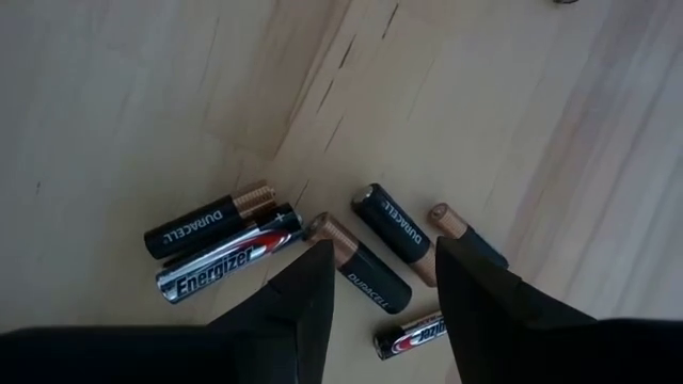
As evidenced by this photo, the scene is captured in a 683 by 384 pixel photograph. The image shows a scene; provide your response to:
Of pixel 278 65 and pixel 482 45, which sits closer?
pixel 278 65

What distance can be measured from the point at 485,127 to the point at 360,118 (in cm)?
5.7

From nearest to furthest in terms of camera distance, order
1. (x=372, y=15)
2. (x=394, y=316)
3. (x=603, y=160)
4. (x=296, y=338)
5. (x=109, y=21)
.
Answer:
(x=296, y=338)
(x=109, y=21)
(x=372, y=15)
(x=394, y=316)
(x=603, y=160)

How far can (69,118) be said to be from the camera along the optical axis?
10.6 cm

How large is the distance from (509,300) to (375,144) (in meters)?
0.08

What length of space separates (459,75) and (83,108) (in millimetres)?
134

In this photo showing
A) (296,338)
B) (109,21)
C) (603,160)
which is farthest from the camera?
(603,160)

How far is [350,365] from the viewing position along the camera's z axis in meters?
0.15

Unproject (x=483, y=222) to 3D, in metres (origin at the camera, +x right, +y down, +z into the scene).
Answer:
(0.063, 0.013, 0.156)

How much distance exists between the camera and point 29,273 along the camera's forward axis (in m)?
0.11

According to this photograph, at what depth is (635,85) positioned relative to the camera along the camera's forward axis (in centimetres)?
17.0

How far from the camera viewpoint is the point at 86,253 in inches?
4.44

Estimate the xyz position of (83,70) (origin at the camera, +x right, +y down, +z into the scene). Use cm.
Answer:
(-7.9, -3.8, 10.5)

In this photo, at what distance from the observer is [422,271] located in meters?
0.14

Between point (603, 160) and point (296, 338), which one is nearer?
point (296, 338)

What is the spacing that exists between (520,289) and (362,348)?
0.310 ft

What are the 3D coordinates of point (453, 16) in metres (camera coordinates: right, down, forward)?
(0.043, -0.070, 0.137)

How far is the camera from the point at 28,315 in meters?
0.11

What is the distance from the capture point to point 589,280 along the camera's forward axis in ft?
0.59

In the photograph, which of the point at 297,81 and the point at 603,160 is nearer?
the point at 297,81

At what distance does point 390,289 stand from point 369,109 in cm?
7.0

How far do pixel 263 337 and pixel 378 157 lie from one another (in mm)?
100

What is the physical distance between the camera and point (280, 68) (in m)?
0.12
